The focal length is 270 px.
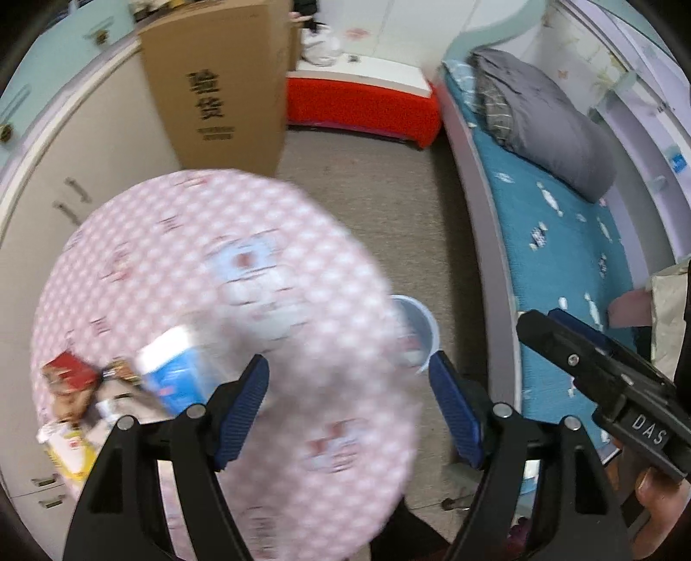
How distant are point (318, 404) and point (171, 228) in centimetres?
26.3

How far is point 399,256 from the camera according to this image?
1098mm

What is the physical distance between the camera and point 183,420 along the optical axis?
0.214 ft

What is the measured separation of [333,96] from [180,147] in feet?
2.34

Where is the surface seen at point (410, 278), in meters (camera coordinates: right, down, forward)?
(0.261, -0.047, 1.075)

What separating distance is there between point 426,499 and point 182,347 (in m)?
1.11

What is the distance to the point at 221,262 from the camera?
0.865 ft

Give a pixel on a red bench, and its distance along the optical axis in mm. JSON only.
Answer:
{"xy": [362, 103], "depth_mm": 1026}

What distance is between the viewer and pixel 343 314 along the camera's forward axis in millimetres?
268

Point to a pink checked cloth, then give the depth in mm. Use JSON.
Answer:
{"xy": [215, 276], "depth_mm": 259}

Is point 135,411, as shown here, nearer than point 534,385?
Yes

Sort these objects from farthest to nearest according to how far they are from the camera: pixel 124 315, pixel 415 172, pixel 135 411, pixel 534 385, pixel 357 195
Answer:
1. pixel 415 172
2. pixel 357 195
3. pixel 534 385
4. pixel 124 315
5. pixel 135 411

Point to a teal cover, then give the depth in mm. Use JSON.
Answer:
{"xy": [561, 241], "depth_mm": 770}

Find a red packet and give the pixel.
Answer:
[69,373]

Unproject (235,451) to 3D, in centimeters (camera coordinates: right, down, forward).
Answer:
(-3.7, 5.3, 7.0)

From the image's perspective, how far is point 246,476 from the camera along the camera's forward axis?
205 mm

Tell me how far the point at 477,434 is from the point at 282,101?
3.867ft

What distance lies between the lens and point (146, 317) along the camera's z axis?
9.11 inches

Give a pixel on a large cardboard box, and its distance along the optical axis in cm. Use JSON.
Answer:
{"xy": [220, 86], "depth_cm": 60.4}

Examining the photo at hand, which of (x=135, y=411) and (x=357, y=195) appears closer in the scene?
(x=135, y=411)

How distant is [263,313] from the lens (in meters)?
0.26

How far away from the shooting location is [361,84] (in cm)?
94.6
